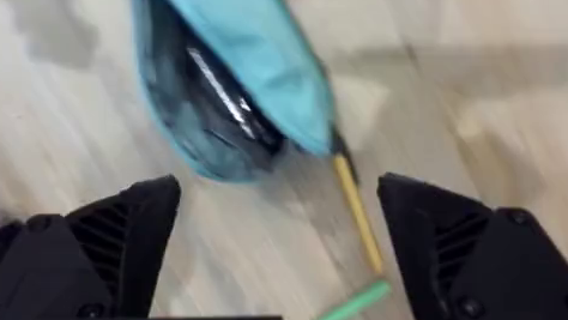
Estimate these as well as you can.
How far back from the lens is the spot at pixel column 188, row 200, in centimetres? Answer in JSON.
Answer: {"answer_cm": 41}
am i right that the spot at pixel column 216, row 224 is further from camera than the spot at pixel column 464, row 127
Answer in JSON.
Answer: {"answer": true}
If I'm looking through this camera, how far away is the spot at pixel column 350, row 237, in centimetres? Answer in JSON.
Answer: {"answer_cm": 39}
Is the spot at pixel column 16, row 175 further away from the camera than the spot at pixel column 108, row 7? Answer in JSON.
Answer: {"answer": true}
